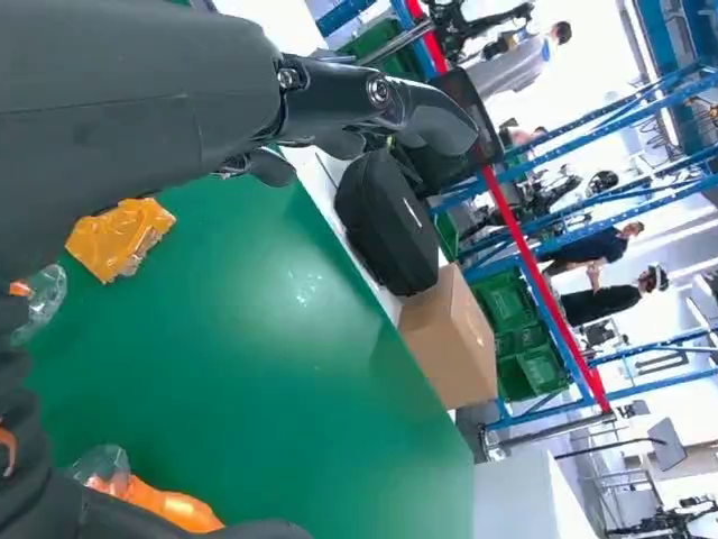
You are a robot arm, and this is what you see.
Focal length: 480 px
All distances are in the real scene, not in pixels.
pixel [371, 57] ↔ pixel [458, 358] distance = 1.78 meters
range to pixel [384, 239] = 0.89 meters
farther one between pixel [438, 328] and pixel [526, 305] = Pixel [526, 305]
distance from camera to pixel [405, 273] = 0.92 meters
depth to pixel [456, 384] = 0.94 meters
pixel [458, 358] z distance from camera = 0.91 meters
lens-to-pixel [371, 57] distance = 2.25 meters
